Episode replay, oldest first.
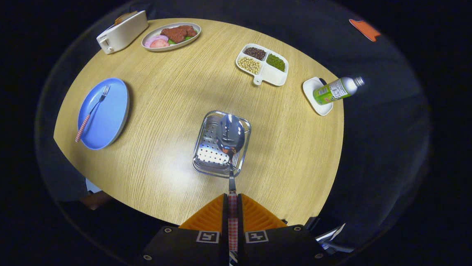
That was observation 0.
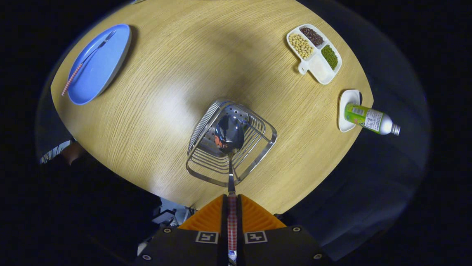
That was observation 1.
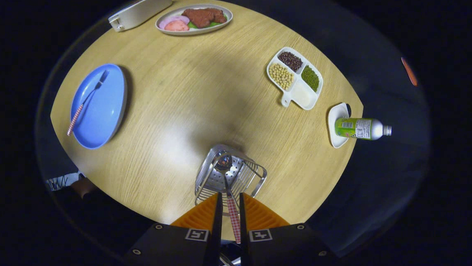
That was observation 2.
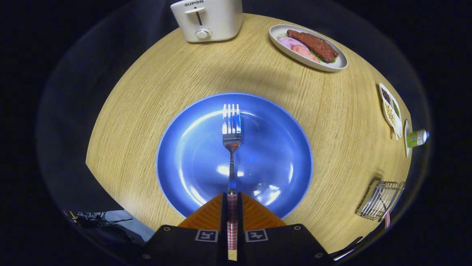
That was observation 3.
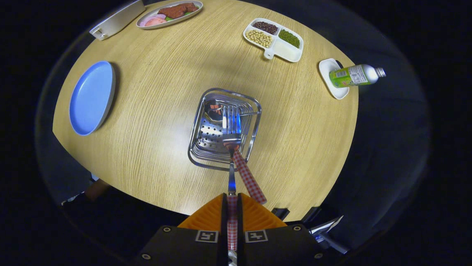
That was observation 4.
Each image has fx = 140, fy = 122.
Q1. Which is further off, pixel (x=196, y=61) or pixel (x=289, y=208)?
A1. Pixel (x=289, y=208)

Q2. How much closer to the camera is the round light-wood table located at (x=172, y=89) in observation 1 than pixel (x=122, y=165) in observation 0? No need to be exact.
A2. 3 cm

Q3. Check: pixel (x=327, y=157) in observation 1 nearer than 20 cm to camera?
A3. No

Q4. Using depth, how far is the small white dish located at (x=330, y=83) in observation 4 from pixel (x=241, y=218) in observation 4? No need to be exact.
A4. ~39 cm

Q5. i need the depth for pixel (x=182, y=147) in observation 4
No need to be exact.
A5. ~24 cm

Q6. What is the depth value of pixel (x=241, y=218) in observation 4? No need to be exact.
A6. ~9 cm

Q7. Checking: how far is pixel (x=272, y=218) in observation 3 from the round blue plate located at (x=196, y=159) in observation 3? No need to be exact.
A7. ~13 cm

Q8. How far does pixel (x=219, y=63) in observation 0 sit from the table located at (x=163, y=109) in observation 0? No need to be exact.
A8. ~20 cm

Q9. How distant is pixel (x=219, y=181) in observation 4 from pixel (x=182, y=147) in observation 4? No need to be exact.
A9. ~11 cm

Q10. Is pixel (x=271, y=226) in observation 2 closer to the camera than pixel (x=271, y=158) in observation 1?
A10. Yes

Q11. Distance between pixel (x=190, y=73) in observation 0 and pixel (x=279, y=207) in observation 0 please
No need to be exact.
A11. ~45 cm

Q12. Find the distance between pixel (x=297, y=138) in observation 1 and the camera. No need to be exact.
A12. ~28 cm

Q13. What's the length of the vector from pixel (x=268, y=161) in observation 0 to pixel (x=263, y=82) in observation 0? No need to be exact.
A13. ~23 cm

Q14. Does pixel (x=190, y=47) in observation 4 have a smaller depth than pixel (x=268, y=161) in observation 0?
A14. Yes

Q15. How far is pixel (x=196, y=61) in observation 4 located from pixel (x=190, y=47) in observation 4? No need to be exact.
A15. ~5 cm

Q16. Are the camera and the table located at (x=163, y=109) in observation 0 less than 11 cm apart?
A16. No

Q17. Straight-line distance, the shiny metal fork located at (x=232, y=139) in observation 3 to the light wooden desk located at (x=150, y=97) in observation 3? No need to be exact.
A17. ~18 cm

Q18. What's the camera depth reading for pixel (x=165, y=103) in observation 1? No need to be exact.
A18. ~20 cm

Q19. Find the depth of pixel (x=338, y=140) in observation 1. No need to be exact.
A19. ~31 cm

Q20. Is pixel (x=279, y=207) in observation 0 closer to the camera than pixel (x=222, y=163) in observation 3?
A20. No

